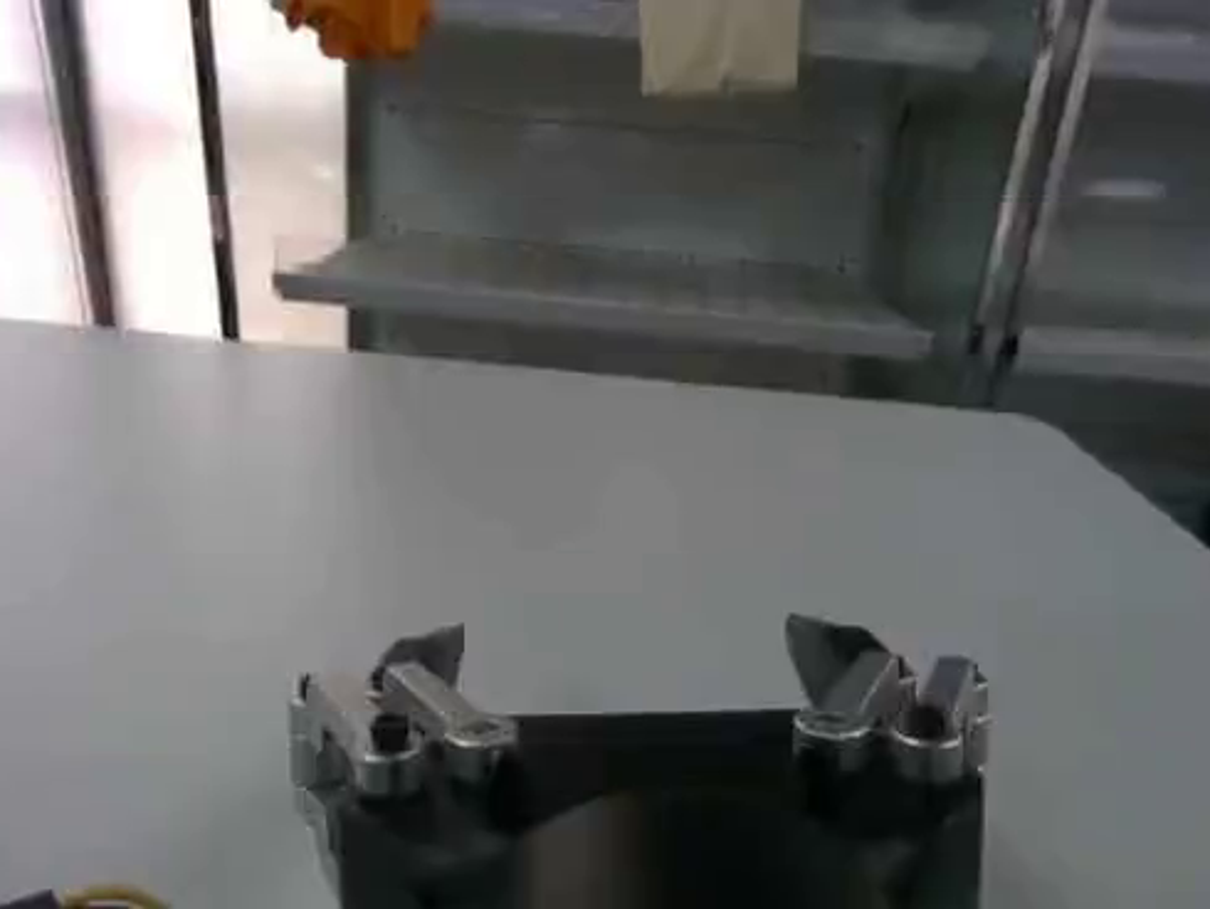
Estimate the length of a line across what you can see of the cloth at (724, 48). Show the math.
Physical size: about 18.7 cm
Edges: (643, 48), (798, 48)
Apparent size = 798 - 643 = 155 px
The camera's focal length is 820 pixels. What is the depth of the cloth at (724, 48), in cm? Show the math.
Depth = focal length * physical size / apparent size = 820 * 18.7 / 155 = 98.9 cm
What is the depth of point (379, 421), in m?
0.48
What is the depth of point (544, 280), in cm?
120.1
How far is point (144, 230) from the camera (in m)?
1.76
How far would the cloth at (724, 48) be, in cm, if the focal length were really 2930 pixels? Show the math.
Depth = focal length * physical size / apparent size = 2930 * 18.7 / 155 = 353.5 cm
